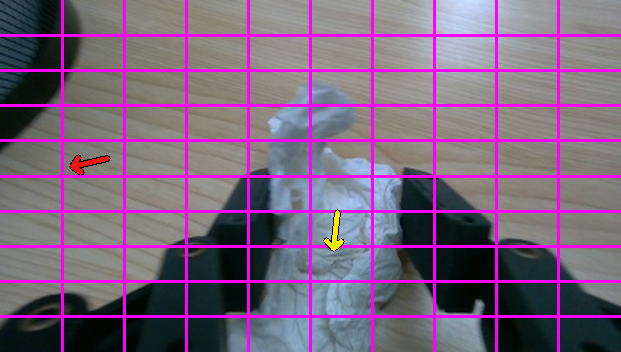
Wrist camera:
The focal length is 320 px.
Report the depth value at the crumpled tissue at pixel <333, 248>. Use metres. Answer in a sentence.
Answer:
The scene depth at the crumpled tissue at pixel <333, 248> is 0.089 m.
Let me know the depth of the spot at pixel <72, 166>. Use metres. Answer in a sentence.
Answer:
The spot at pixel <72, 166> sits 0.128 m from the camera.
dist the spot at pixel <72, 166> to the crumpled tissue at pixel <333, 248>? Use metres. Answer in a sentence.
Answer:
The actual distance between the spot at pixel <72, 166> and the crumpled tissue at pixel <333, 248> is close to 0.112 m.
